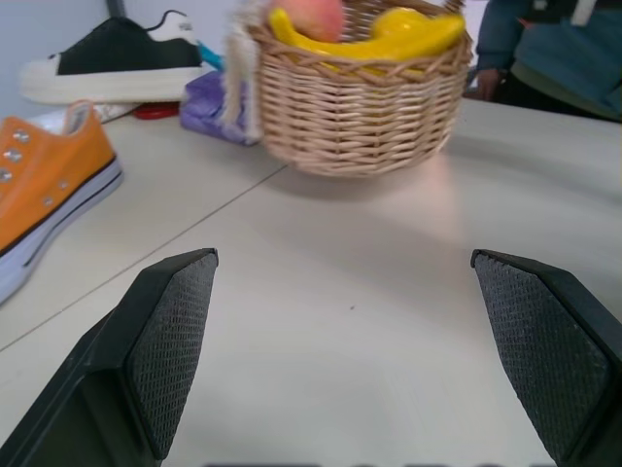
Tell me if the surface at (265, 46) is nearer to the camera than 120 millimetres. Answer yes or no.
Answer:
No.
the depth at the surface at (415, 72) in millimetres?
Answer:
282
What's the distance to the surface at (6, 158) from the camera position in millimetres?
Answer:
265
